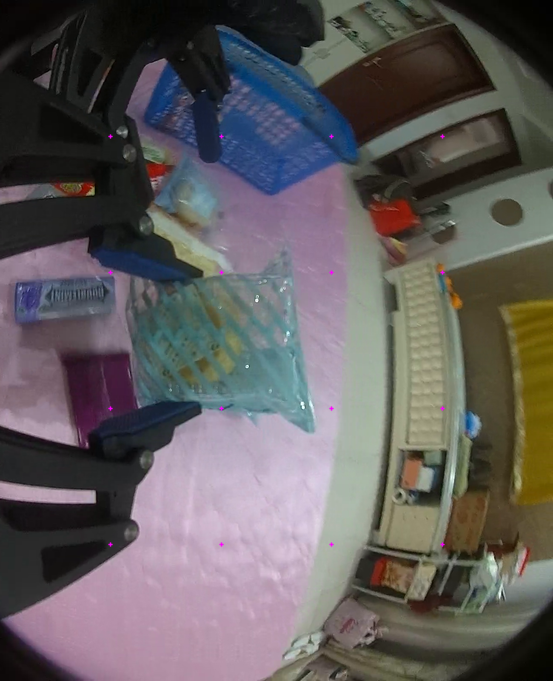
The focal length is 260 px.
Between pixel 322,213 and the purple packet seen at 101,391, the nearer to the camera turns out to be the purple packet seen at 101,391.
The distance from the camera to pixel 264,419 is 260 millimetres.
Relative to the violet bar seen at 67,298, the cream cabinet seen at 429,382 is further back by 954 millimetres.
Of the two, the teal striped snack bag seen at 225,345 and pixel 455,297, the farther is pixel 455,297.
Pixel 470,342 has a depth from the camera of 1236 millimetres.
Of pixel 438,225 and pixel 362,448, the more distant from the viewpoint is pixel 438,225.
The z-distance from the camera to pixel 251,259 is 291 millimetres.
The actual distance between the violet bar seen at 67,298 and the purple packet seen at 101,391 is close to 75 millimetres.
